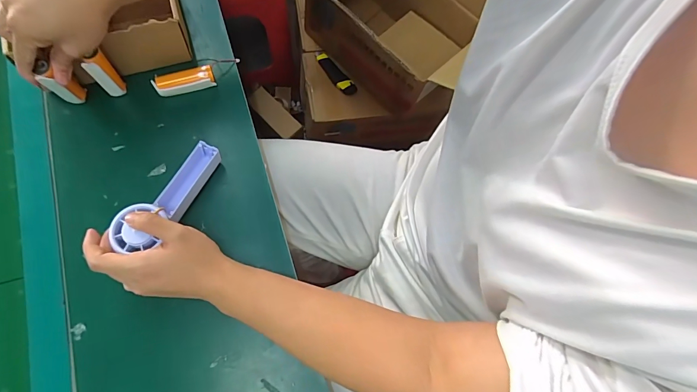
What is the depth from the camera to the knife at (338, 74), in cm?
93.0
